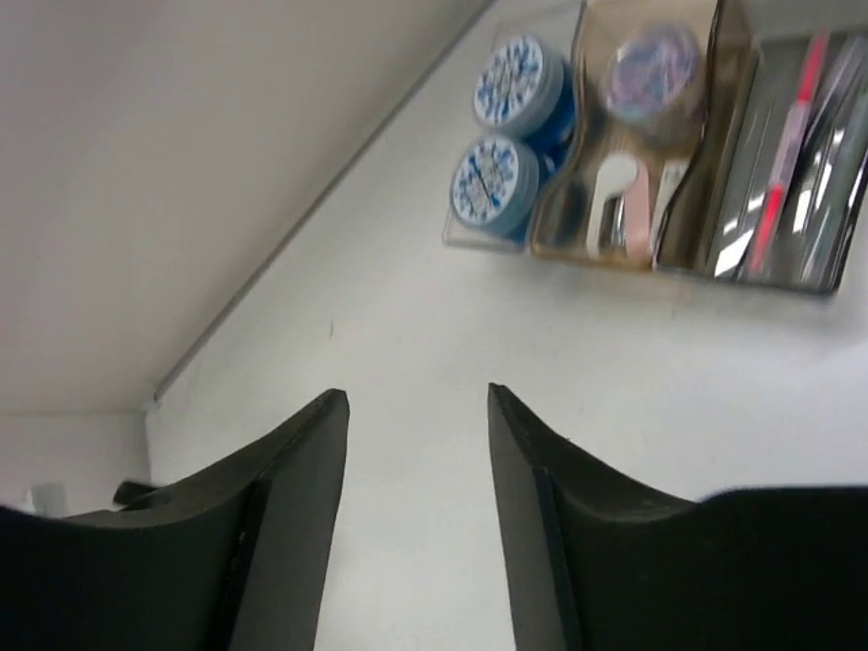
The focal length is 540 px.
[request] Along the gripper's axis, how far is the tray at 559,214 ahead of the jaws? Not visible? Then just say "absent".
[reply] It's 18.9 cm.
